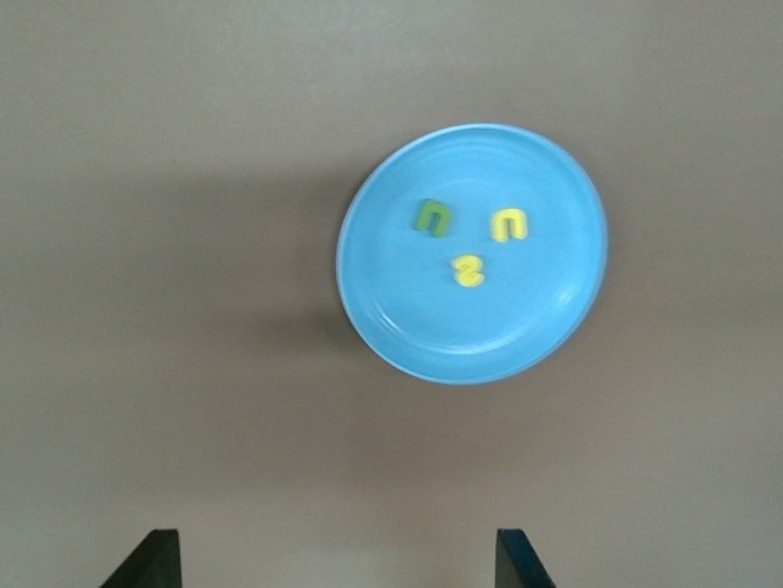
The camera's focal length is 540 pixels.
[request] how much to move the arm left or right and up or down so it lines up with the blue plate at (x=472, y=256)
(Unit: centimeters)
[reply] 8.5 cm to the right and 10.2 cm up, then it's aligned.
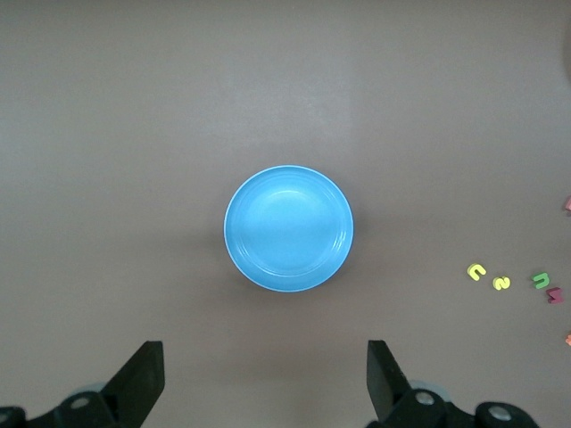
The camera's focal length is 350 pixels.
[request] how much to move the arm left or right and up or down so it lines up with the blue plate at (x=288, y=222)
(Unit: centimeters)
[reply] 1.0 cm to the right and 2.1 cm up, then it's aligned.
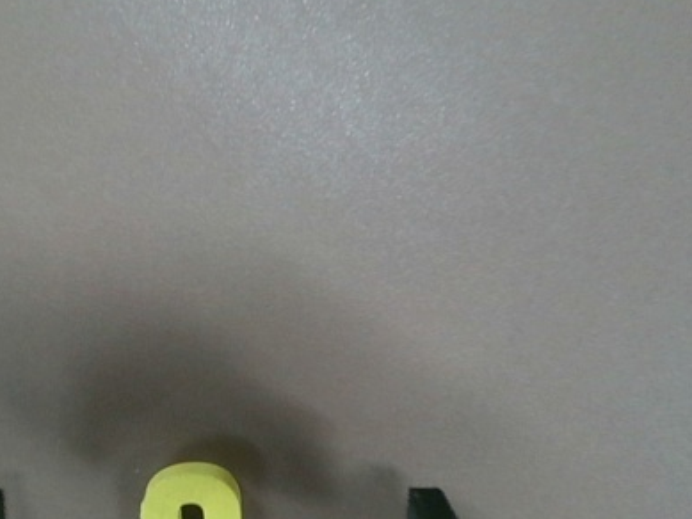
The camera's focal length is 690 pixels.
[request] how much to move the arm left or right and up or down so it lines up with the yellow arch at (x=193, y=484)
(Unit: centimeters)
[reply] 0.3 cm to the left and 0.6 cm up, then it's aligned.
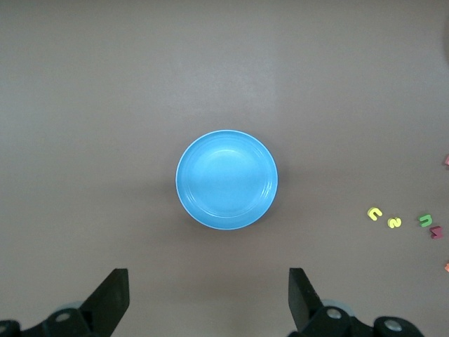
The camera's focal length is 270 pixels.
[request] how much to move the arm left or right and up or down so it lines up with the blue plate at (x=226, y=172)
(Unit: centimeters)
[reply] 1.0 cm to the right and 2.7 cm up, then it's aligned.
